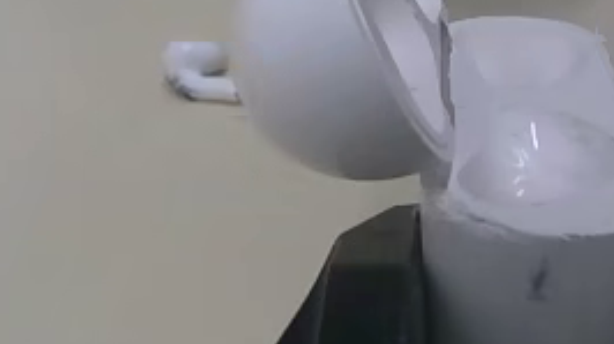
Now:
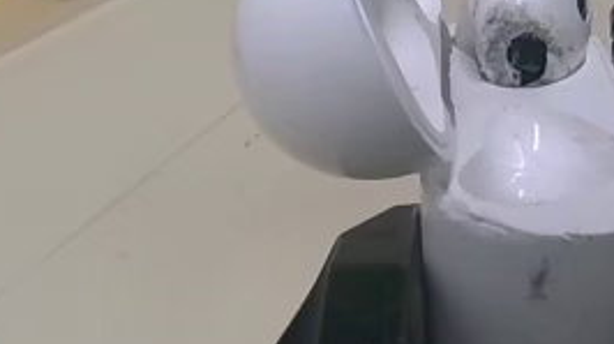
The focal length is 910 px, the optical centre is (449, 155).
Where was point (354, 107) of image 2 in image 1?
moved
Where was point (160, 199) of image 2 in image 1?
out of view
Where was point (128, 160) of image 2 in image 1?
out of view
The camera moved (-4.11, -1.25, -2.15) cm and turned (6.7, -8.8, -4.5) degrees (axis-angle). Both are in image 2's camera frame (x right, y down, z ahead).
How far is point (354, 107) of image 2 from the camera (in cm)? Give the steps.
In image 1: it moved, so can't triangulate
Depth by eye ≈ 7.3 cm
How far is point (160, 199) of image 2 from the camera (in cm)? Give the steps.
In image 1: out of view, so can't triangulate
Depth by eye ≈ 32.1 cm
